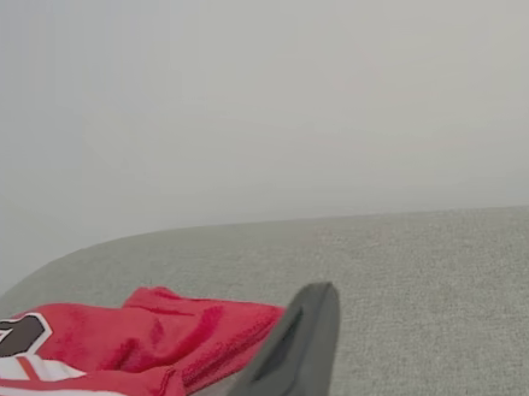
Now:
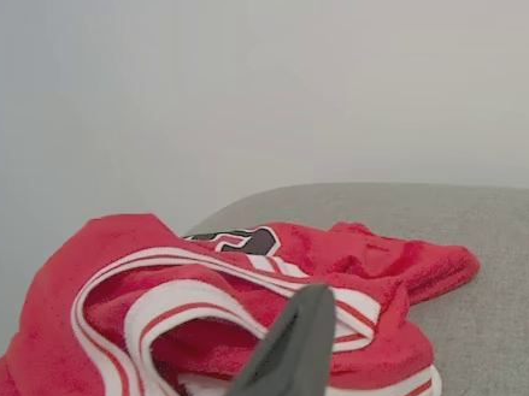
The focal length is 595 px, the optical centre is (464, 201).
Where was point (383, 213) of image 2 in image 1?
[202, 267]
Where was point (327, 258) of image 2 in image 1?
[104, 344]
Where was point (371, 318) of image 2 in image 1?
out of view
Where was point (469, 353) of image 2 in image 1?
out of view
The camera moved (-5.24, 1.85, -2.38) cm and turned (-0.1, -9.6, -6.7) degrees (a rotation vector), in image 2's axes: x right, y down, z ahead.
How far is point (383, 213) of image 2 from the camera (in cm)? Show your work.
In image 1: (202, 267)
Lens distortion: small
Without the rotation = (202, 267) rotated by (0.1, 9.6, 6.7) degrees = (308, 239)
Shift in x = 308 − 383 = -75 px
Pixels from centre = 308 − 464 = -156 px
Depth = (focal length × move right − pixels from centre × move ahead) ÷ shift = (595 × (-5.24) − (-156) × (-2.38)) ÷ (-75) = (-3117.8 − 371.28) ÷ (-75) = -3489.08 ÷ (-75) = 46.5 cm
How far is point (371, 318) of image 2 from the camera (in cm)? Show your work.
In image 1: out of view, so can't triangulate
Depth ≈ 26.0 cm
